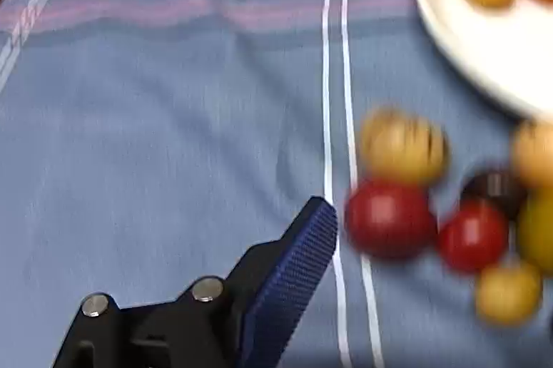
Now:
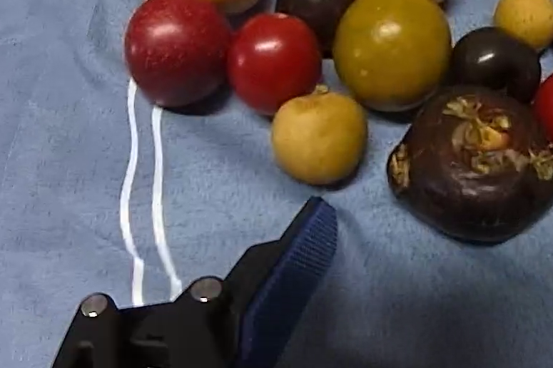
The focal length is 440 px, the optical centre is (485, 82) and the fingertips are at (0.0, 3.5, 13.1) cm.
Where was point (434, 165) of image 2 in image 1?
out of view
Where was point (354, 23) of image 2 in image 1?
[535, 217]
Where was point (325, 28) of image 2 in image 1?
[506, 211]
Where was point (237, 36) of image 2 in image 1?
[446, 221]
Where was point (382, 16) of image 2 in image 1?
out of view
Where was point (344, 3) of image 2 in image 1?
[520, 196]
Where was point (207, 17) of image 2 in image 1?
[415, 200]
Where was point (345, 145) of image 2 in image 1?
[530, 304]
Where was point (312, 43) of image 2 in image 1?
[502, 228]
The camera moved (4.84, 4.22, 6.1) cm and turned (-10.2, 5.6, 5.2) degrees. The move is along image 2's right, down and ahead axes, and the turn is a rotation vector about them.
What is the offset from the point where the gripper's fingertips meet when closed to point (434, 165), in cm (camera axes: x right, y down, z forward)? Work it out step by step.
Match in image 1: out of view, so can't triangulate
Depth by eye ≈ 11.1 cm
Right of the camera = (x - centre x) * depth / focal length = (434 - 485) * 11.1 / 440 = -1.3 cm
Down from the camera = (y - centre y) * depth / focal length = (165 - 82) * 11.1 / 440 = 2.1 cm
From the fingertips = (right, down, depth) - fingertips = (-1.3, 2.1, 11.1) - (0.0, 3.5, 13.1) = (-1.3, -1.4, -2.0) cm
Between the fingers? maybe
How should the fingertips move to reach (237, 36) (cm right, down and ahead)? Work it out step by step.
Match in image 1: (446, 221)
Lens distortion: too large to triangulate
Depth by eye ≈ 12.0 cm
Right of the camera ≈ -7.7 cm
Down from the camera ≈ -1.4 cm
From the fingertips = (right, down, depth) - fingertips = (-7.7, -1.4, 12.0) - (0.0, 3.5, 13.1) = (-7.7, -4.9, -1.1) cm
Between the fingers? no
